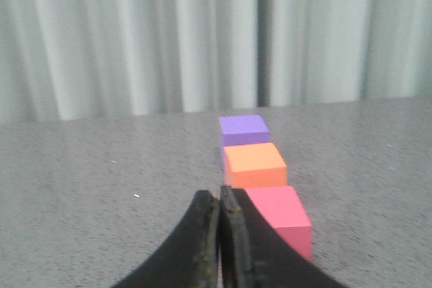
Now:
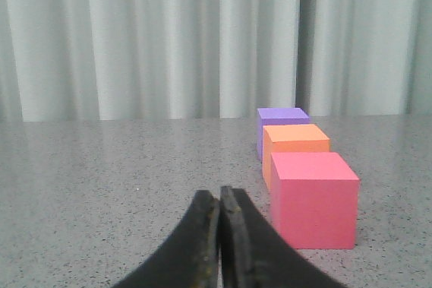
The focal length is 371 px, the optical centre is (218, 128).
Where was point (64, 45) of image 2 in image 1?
[12, 45]
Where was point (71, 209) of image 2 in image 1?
[40, 250]
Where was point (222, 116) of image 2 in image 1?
[185, 111]
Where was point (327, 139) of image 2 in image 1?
[284, 166]
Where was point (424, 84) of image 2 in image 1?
[378, 69]
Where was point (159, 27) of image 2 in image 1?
[114, 23]
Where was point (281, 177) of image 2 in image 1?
hidden
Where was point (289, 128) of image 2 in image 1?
[250, 151]
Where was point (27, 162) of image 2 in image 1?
out of view
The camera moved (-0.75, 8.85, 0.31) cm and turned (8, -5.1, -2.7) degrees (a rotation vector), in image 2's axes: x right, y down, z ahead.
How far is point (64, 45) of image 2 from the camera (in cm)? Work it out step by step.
In image 1: (12, 45)
Lens distortion: small
Corrected for the turn = (12, 45) rotated by (-8, 5.1, 2.7) degrees = (60, 92)
Parallax in y = 92 - 45 = 47 px
Pixels from centre = 92 - 128 = -36 px
Depth = (focal length * move down - pixels from centre * move ahead) / parallax = (371 * 8.85 - (-36) * 0.31) / 47 = (3283.35 - (-11.16)) / 47 = 3294.51 / 47 = 70.1 cm
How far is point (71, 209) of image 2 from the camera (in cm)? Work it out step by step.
In image 1: (40, 250)
Lens distortion: small
Corrected for the turn = (40, 250) rotated by (-8, 5.1, 2.7) degrees = (64, 296)
Parallax in y = 296 - 209 = 87 px
Pixels from centre = 296 - 128 = 168 px
Depth = (focal length * move down - pixels from centre * move ahead) / parallax = (371 * 8.85 - 168 * 0.31) / 87 = (3283.35 - 52.08) / 87 = 3231.27 / 87 = 37.1 cm
